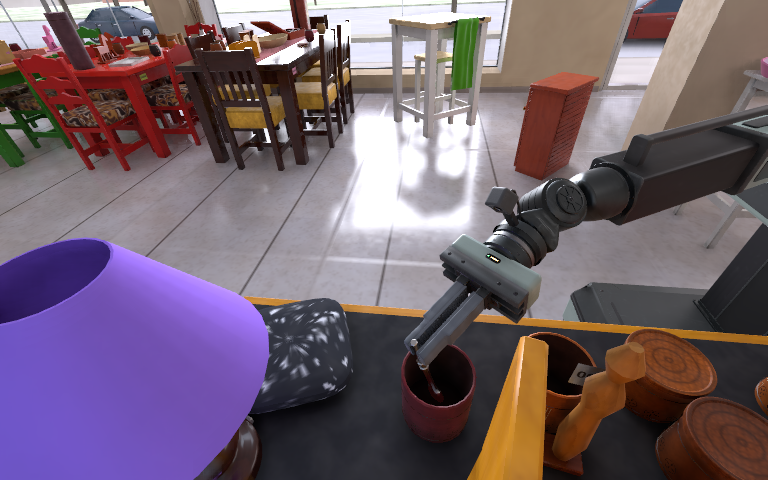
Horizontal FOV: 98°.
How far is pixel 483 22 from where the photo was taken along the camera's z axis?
109.21 inches

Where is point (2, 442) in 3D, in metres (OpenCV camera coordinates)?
(-0.246, 0.131, 0.218)

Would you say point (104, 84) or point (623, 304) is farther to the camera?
point (104, 84)

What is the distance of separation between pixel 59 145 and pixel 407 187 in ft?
11.777

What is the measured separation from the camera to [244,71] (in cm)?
226.5

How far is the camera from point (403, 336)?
0.619 meters

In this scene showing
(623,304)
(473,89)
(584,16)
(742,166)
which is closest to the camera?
(742,166)

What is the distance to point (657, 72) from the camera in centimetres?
194.6

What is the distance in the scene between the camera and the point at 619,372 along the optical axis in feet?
1.023

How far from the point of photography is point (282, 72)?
7.736 ft

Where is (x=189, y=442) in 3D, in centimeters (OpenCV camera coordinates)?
(-15.0, 15.6, 26.1)

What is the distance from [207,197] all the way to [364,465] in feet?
7.958

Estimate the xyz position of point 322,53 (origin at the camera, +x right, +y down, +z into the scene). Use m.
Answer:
(-0.467, -1.415, 2.566)

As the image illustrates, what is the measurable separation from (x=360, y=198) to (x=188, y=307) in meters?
2.085

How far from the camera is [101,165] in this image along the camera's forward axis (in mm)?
2961

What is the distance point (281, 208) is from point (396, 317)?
5.973ft

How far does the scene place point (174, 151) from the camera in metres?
3.138

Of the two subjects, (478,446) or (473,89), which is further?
(473,89)

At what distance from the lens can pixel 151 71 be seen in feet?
9.372

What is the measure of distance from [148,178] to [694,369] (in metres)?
3.311

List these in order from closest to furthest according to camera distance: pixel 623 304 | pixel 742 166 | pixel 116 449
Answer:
pixel 116 449, pixel 742 166, pixel 623 304

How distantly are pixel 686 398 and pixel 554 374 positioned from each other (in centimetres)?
15.7

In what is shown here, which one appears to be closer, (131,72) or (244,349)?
(244,349)
